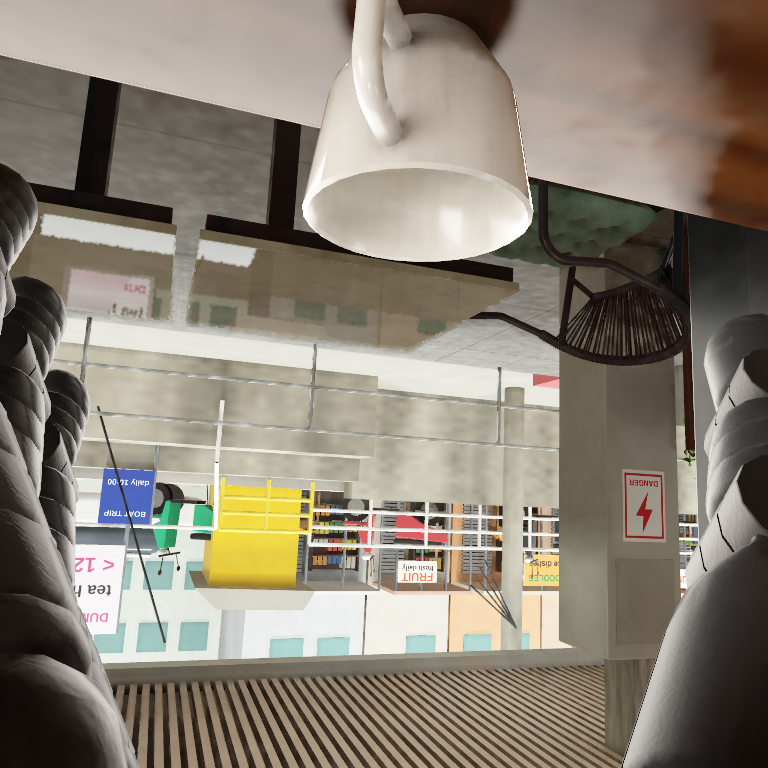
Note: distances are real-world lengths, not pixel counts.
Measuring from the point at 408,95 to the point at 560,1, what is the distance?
0.067m

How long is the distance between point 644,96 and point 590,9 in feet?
0.199

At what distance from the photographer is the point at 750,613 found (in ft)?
0.241

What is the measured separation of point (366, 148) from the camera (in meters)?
0.209

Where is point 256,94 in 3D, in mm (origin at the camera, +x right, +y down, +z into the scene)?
(-56, -128, 285)

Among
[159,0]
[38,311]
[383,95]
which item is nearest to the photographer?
[38,311]

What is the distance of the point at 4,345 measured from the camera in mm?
109

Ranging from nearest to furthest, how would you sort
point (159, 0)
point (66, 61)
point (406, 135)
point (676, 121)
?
point (406, 135)
point (159, 0)
point (66, 61)
point (676, 121)

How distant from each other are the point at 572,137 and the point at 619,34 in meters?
0.069

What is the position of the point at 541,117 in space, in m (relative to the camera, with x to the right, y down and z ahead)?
(0.071, -0.120, 0.292)

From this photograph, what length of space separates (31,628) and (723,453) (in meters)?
0.100

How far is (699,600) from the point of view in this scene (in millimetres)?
79

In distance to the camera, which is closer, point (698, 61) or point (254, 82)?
point (698, 61)

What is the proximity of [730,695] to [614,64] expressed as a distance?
25.2cm

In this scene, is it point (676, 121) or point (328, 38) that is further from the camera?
point (676, 121)

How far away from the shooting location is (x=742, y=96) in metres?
0.271

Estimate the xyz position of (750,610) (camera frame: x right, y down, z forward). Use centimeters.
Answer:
(4.2, 2.6, 7.4)

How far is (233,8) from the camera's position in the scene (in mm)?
235

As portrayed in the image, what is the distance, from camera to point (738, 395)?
0.115 metres

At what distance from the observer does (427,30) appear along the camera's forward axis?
0.223m

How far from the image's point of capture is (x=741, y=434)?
10.5 cm

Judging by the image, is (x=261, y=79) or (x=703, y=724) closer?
(x=703, y=724)

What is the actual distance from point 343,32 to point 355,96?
43 millimetres
